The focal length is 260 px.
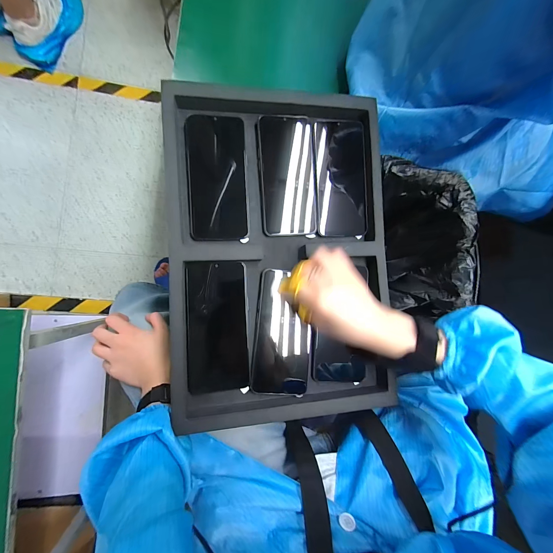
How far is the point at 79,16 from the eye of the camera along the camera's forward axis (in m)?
0.899

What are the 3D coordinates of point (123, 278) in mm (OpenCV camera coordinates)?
(-508, 6, 860)

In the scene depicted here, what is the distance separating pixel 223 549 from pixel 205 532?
32 mm

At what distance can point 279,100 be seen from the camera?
0.372 metres

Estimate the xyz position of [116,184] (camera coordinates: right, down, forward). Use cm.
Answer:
(-54.4, -31.4, 88.2)

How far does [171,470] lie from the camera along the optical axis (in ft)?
0.867

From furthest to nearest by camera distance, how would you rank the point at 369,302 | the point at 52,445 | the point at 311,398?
1. the point at 52,445
2. the point at 311,398
3. the point at 369,302

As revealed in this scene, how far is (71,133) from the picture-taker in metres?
0.870

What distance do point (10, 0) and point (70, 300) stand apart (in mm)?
846

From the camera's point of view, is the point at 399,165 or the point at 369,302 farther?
the point at 399,165

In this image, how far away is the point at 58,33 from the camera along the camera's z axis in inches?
33.45

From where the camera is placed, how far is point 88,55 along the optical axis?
894mm

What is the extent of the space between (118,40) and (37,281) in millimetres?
883

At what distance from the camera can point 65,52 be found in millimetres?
875

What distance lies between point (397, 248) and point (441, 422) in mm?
352

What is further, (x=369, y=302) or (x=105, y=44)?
(x=105, y=44)

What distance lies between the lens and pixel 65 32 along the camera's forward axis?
87.0 cm

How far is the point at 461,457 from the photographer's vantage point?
413 mm

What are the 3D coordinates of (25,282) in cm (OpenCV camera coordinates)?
(-79.5, 1.9, 81.8)

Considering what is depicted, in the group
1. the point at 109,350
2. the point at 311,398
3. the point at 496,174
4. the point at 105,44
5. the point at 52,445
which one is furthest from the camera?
the point at 105,44

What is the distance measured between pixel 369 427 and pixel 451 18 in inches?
22.26

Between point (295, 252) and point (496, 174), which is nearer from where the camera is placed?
point (295, 252)

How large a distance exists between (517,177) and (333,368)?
0.536 metres
